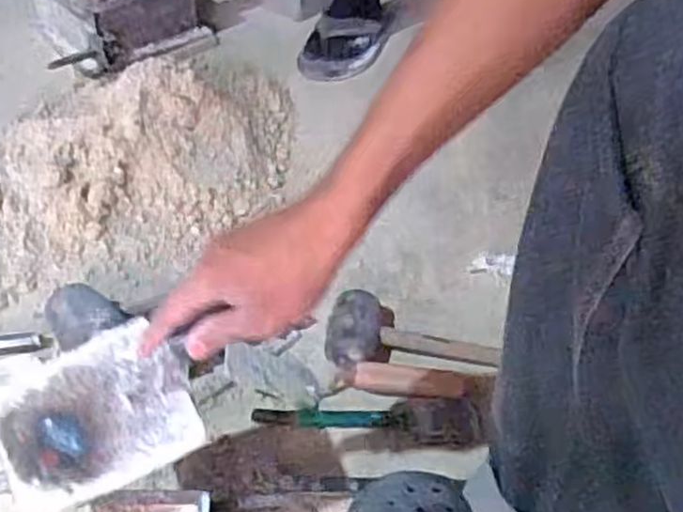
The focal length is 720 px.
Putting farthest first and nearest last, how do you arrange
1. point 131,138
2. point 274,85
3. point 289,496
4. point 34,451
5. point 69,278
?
point 274,85 > point 131,138 > point 69,278 > point 289,496 > point 34,451

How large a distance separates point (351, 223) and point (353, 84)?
3.048 feet

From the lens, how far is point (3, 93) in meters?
1.158

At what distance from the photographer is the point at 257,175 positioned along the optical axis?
3.431 ft

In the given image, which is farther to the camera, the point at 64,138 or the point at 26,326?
the point at 64,138

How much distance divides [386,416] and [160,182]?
0.458 meters

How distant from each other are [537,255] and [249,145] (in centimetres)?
69.0

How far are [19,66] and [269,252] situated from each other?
99.8 cm

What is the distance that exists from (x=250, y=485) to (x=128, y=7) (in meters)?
0.820

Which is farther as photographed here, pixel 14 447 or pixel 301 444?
pixel 301 444

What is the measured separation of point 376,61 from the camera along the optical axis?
130.1 centimetres

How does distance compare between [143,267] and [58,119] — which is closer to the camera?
[143,267]

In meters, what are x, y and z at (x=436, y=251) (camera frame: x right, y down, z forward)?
(0.127, -0.006, 0.985)

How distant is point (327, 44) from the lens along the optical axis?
1252 mm

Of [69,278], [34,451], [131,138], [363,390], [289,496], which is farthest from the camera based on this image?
[131,138]

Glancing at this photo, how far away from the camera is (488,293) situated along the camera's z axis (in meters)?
0.943

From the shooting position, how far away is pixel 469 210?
1.052 metres

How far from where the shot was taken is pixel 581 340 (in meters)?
0.429

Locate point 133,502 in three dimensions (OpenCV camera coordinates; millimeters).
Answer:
(-161, 191, 542)

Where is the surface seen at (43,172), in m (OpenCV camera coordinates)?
(-0.404, -0.113, 0.963)

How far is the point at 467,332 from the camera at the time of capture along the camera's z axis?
2.915 feet

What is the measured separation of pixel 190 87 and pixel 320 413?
1.730 feet

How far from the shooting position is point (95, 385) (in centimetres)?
51.4
